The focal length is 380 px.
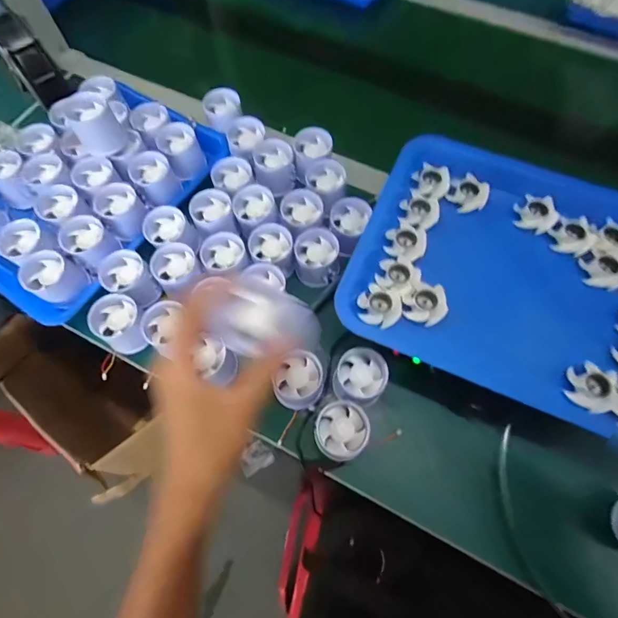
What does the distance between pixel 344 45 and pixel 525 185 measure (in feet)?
1.82

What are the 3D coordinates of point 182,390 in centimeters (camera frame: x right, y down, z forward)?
(-8.0, 5.2, 24.1)

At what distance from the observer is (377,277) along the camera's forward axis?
399 millimetres

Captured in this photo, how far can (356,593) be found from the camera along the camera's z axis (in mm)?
453

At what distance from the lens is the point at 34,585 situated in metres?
1.65

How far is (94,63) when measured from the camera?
633 mm

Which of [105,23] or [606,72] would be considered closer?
[606,72]

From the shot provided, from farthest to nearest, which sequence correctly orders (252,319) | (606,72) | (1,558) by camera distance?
1. (1,558)
2. (606,72)
3. (252,319)

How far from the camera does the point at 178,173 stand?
1.690ft

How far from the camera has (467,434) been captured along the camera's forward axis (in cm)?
40.1

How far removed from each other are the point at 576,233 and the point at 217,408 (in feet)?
1.35

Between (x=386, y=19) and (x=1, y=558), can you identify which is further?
(x=1, y=558)

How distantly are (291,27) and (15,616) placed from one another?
231.7cm

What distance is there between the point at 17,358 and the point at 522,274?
38.91 inches

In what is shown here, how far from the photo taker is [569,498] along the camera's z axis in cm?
38.5

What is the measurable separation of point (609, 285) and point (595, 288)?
0.02 meters

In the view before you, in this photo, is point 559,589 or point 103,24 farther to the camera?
point 103,24

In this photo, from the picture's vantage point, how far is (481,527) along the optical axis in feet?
1.25

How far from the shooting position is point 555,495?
386 mm

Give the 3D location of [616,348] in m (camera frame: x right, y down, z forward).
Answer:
(0.300, 0.039, 0.369)

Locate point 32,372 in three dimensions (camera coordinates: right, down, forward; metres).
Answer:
(-0.635, 0.146, 0.872)

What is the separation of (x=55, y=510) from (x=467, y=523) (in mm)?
2095

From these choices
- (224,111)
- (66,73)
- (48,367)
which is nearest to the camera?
(224,111)
